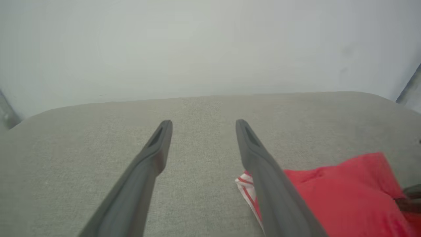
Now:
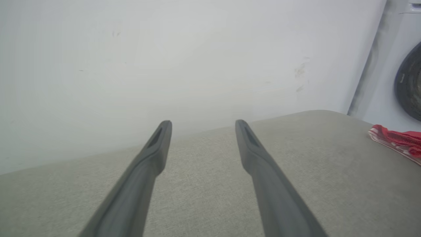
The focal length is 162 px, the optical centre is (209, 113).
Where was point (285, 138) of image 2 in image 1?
[320, 106]
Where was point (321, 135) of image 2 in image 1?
[357, 109]
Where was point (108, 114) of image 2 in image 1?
[161, 69]
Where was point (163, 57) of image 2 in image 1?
[213, 21]
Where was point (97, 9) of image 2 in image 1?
out of view
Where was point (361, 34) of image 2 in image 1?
out of view
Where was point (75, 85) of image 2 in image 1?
[139, 40]
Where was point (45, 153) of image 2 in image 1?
[110, 96]
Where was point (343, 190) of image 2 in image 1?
[367, 149]
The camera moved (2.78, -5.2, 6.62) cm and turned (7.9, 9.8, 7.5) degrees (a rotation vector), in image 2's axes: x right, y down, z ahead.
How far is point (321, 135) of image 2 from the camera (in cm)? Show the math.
In image 1: (357, 109)
Lens distortion: too large to triangulate
Depth by eye ~ 40.3 cm
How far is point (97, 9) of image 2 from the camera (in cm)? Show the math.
In image 1: out of view, so can't triangulate
Depth by eye ~ 40.1 cm
